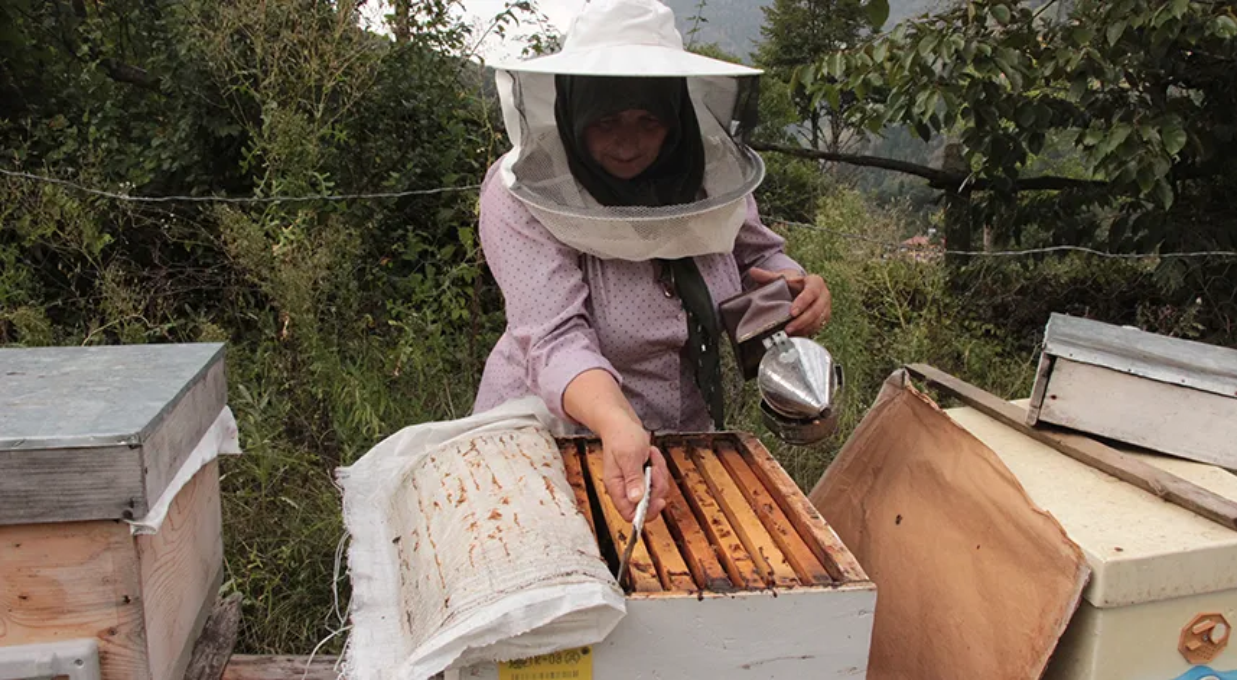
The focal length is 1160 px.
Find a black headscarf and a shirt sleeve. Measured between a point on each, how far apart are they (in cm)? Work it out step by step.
Black headscarf: at (650, 191), depth ≈ 182.1 cm
Shirt sleeve: at (540, 295), depth ≈ 173.8 cm
Gap in the image plane ≈ 23.5 cm
Depth gap = 182.1 − 173.8 = 8.3 cm
Total distance = √(gap in the image plane² + depth gap²) = √(23.5² + 8.3²) = 24.9 cm
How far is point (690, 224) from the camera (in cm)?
180.3
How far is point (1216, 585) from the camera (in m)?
1.522
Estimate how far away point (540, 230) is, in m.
1.785
